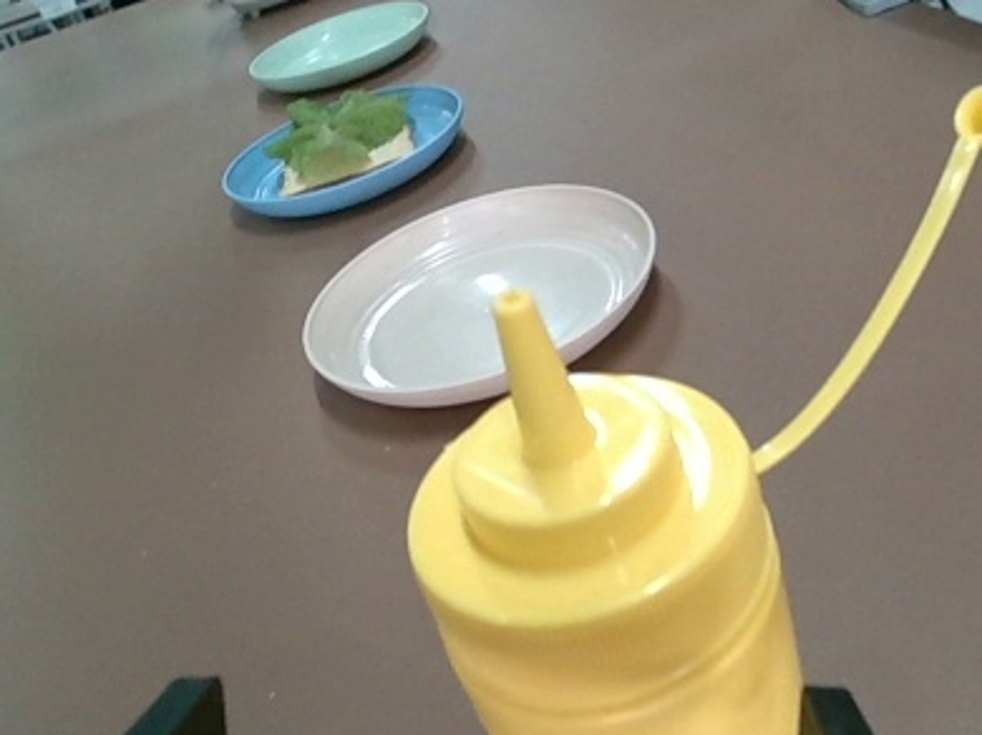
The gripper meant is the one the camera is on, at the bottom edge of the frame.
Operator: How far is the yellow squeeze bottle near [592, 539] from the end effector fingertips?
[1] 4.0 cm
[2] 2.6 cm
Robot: [1] 4.0 cm
